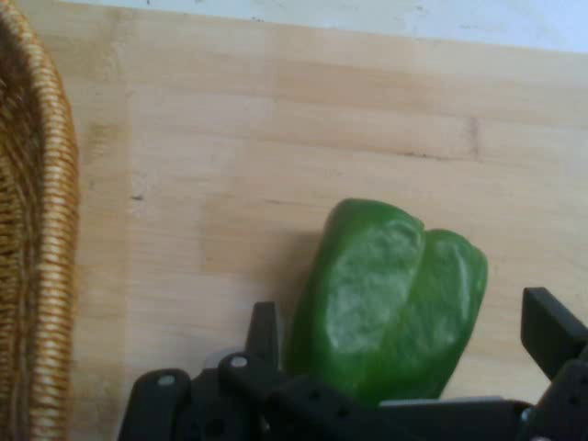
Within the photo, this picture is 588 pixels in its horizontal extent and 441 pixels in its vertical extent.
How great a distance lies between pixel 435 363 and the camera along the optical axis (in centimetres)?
20.1

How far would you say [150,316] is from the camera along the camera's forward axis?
25.2 cm

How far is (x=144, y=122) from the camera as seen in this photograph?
0.282 meters

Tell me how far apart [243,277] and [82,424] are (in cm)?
9.1

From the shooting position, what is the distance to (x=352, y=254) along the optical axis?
20.7cm

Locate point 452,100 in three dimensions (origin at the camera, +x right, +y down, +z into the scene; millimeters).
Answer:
(83, -63, 294)

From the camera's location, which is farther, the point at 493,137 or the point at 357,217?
the point at 493,137

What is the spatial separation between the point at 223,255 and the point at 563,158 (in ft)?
0.588

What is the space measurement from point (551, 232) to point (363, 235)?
0.118 metres

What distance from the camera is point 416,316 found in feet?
0.670

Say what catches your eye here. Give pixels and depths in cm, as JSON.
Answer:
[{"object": "green pepper", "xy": [391, 308], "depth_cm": 20.2}]

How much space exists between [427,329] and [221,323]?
0.096 meters

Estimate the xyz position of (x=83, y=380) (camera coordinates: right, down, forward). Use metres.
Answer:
(-0.091, 0.070, 0.242)

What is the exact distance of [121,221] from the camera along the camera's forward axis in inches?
10.44

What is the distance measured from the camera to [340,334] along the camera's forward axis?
0.195 m

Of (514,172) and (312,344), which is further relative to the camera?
(514,172)

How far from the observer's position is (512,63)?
303mm
